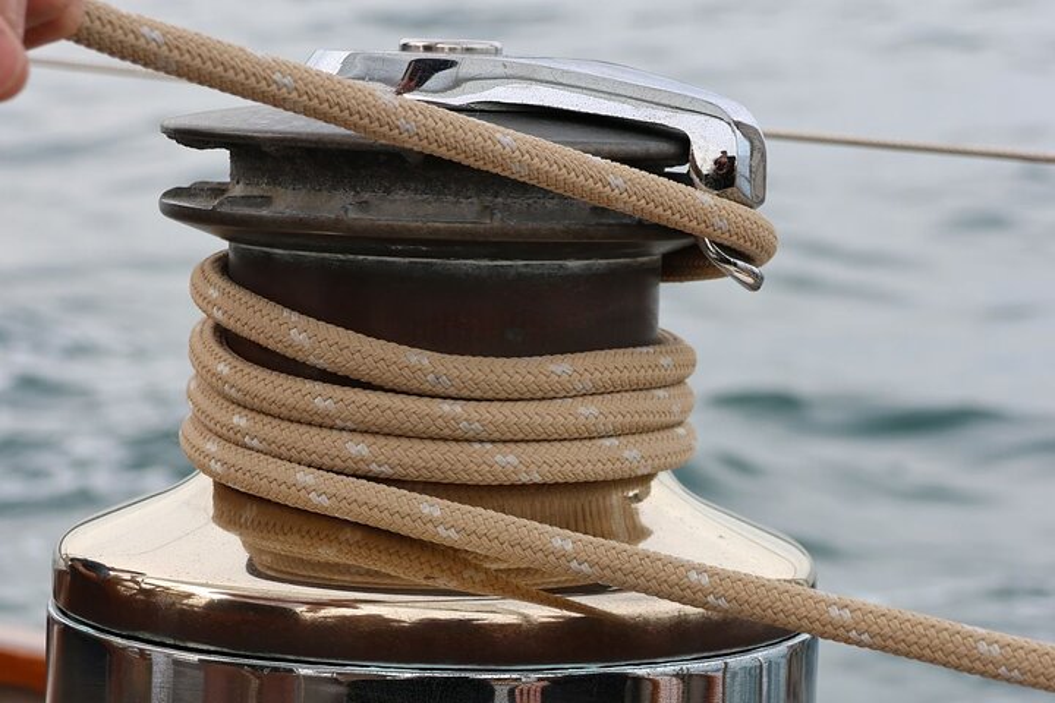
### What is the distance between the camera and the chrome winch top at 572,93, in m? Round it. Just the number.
0.67

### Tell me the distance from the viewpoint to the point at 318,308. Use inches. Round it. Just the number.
27

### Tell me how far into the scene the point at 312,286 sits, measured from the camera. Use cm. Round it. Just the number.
67

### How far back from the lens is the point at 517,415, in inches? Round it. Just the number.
26

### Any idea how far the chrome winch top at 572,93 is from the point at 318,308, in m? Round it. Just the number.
0.09

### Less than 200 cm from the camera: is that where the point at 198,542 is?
yes

